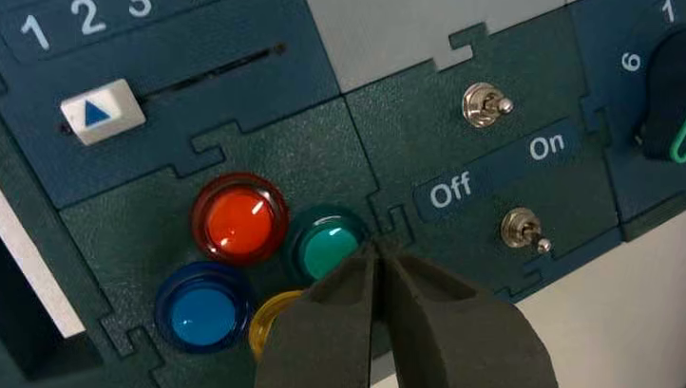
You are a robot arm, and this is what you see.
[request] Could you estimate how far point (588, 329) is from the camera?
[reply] 30.0 cm
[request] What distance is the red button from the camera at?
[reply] 13.4 cm
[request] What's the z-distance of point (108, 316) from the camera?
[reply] 13.7 cm
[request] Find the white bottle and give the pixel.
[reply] I can't see the white bottle here.
